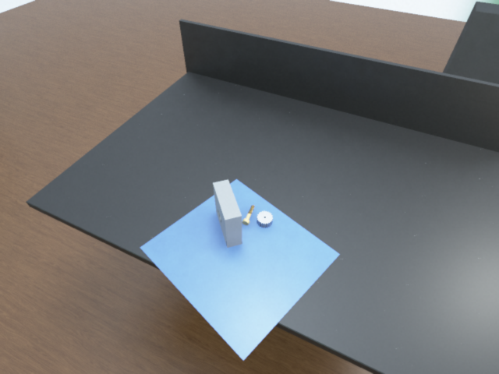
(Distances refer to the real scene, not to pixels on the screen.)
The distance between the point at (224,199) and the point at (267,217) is 166mm.
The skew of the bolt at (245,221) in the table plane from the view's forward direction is 19 degrees.
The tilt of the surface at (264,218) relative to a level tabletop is 1 degree.
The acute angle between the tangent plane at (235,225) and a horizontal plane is 90 degrees.
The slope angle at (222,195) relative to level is 1 degree.
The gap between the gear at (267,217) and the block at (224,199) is 64mm.
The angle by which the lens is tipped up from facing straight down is 43 degrees.
